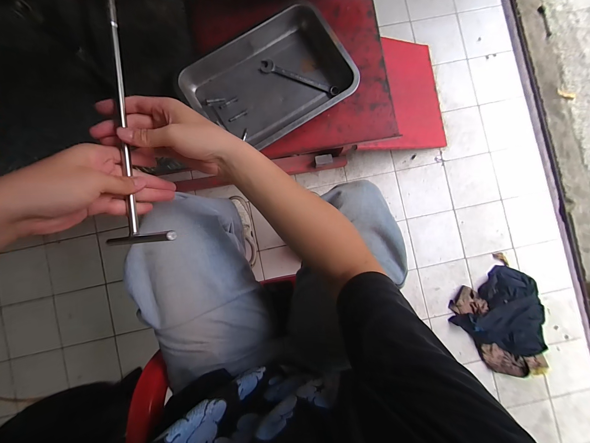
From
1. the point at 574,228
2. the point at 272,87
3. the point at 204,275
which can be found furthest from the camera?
the point at 574,228

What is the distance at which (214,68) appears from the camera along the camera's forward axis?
0.512 m

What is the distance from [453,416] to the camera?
0.672 ft

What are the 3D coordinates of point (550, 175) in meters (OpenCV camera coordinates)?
(1.102, -0.197, 1.111)

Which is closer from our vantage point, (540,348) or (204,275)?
(204,275)

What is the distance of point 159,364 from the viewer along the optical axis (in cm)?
50.5

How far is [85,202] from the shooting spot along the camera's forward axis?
0.827 ft

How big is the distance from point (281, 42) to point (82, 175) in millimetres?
462

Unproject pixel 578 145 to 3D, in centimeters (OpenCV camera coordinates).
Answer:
(127.9, -34.5, 116.3)

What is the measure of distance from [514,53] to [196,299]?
1.537m

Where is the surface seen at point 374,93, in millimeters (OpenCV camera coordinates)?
(164, -263, 529)

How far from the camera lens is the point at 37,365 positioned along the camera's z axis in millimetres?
1012

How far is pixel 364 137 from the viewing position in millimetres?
519

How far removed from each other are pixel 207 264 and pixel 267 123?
0.298m

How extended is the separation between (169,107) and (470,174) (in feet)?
3.755

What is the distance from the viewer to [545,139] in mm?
1131

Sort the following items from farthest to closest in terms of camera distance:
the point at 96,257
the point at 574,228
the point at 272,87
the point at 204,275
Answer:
the point at 574,228 > the point at 96,257 > the point at 272,87 > the point at 204,275

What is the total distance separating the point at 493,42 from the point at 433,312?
1.165 metres

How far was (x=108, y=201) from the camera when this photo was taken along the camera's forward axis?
0.295m

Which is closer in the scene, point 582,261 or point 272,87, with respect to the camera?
point 272,87

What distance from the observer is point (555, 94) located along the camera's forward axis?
1.173 m

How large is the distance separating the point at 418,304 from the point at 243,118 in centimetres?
95.5
